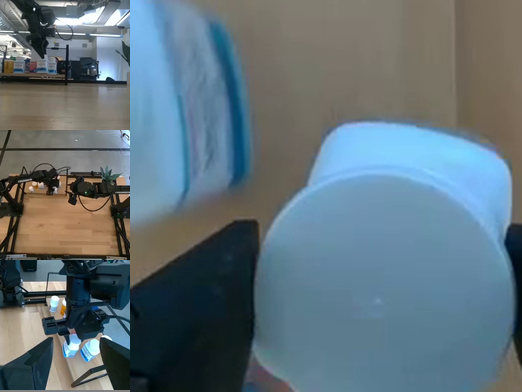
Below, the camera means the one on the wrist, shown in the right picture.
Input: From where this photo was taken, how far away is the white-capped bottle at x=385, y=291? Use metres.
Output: Roughly 0.097 metres.
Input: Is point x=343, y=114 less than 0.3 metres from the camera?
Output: yep
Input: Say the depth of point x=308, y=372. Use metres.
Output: Maybe 0.100 metres.
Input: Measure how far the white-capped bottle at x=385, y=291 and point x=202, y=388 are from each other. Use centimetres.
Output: The distance is about 3.3 centimetres.
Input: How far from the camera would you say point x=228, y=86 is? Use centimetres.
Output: Around 16.8 centimetres.
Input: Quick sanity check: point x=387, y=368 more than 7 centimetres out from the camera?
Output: yep
